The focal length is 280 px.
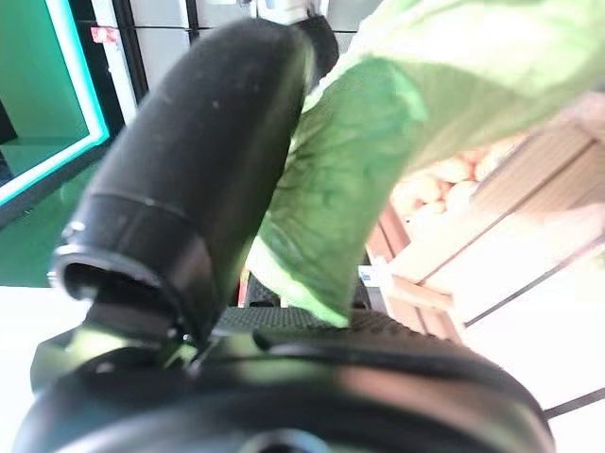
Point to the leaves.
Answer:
[398, 141]

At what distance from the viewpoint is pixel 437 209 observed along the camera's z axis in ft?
1.592

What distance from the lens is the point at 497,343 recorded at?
35.6 centimetres

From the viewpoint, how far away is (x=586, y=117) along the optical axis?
28.4 centimetres
